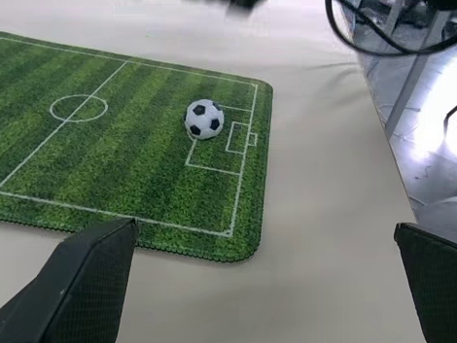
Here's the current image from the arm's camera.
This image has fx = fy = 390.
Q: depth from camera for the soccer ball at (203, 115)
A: ~21.0 cm
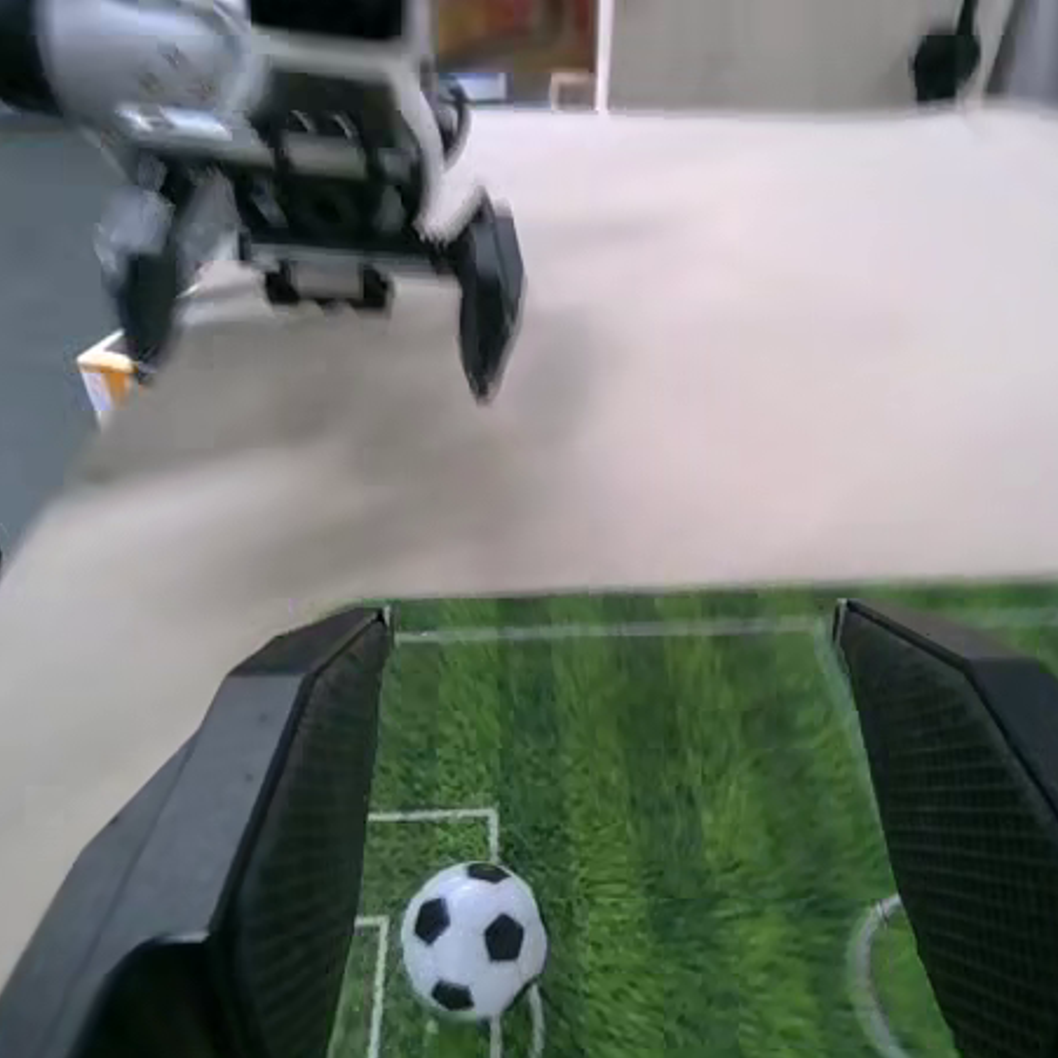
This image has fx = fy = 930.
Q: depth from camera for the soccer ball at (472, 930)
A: ~13.8 cm
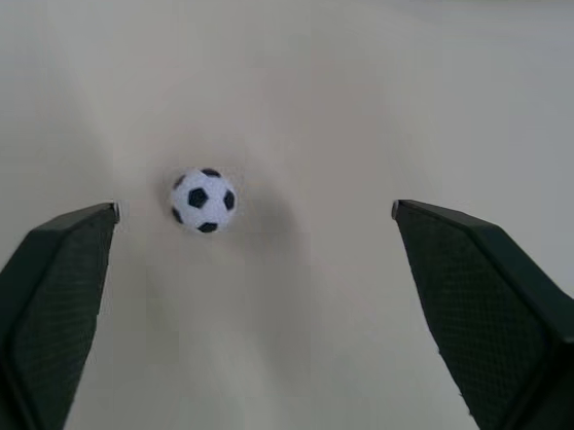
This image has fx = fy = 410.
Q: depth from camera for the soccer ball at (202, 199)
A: ~13.6 cm
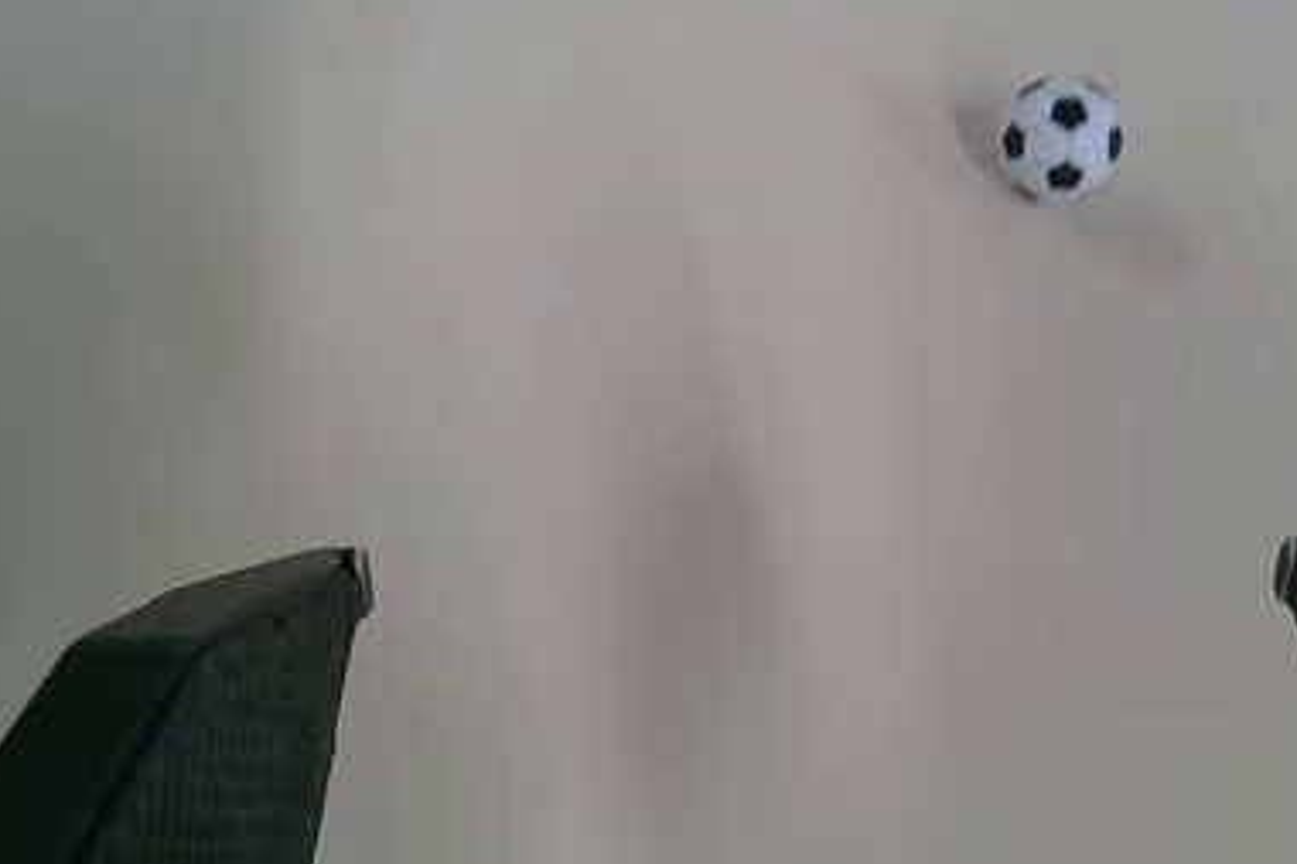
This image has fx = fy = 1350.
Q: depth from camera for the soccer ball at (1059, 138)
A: ~24.8 cm
